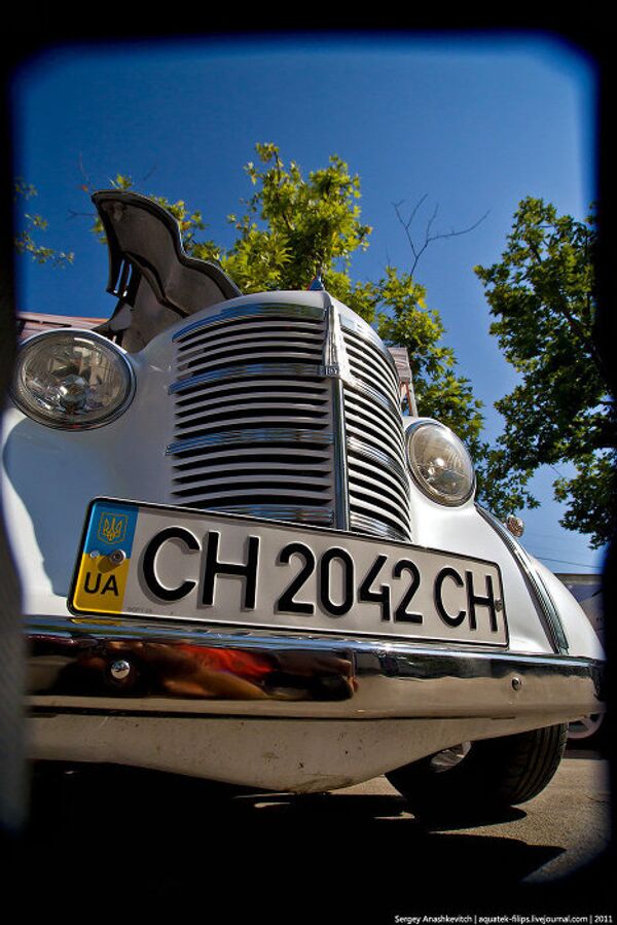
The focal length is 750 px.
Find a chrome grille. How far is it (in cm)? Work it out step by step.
Pixel: (289, 420)
Edges: (174, 340), (408, 500)
Apparent size = √((408 − 174)² + (500 − 340)²) = 283 px
Physical size ≈ 44.0 cm
Distance from the camera = focal length × physical size / apparent size = 750 × 44.0 / 283 = 116.6 cm
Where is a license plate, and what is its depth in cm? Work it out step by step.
Pixel: (279, 576)
Edges: (81, 552), (504, 604)
Apparent size = √((504 − 81)² + (604 − 552)²) = 426 px
Physical size ≈ 48.7 cm
Distance from the camera = focal length × physical size / apparent size = 750 × 48.7 / 426 = 85.7 cm
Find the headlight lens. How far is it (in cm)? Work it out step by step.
Pixel: (72, 380)
Edges: (14, 372), (133, 386)
Apparent size = √((133 − 14)² + (386 − 372)²) = 120 px
Physical size ≈ 17.5 cm
Distance from the camera = focal length × physical size / apparent size = 750 × 17.5 / 120 = 109.4 cm
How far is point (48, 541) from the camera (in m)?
0.90
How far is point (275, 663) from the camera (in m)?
0.78
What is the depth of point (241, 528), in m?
0.87
